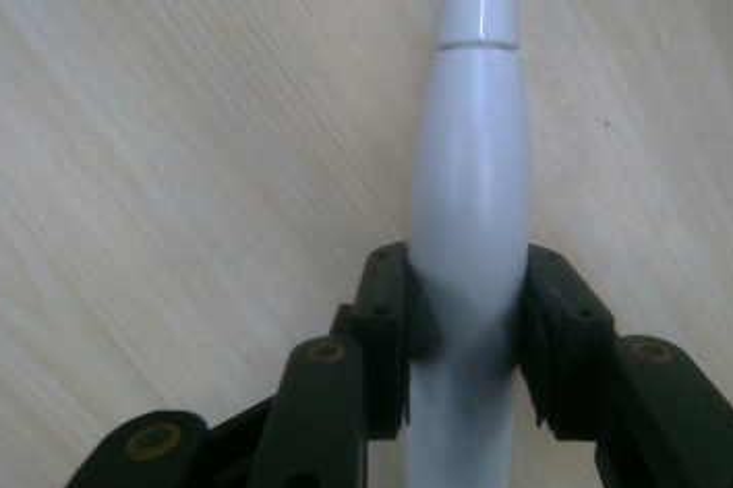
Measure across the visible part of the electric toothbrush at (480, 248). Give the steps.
Physical size ≈ 2.3 cm
Opposite edges: (408, 245), (526, 251)
Size in the image = √((526 - 408)² + (251 - 245)²) = 118 px
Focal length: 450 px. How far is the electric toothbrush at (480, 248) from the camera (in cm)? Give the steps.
Depth = focal length × physical size / size in the image = 450 × 2.3 / 118 = 8.8 cm
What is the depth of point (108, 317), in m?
0.128
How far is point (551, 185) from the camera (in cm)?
11.9
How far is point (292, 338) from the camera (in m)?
0.129
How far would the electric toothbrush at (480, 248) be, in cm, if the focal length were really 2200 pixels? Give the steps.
Depth = focal length × physical size / size in the image = 2200 × 2.3 / 118 = 42.9 cm
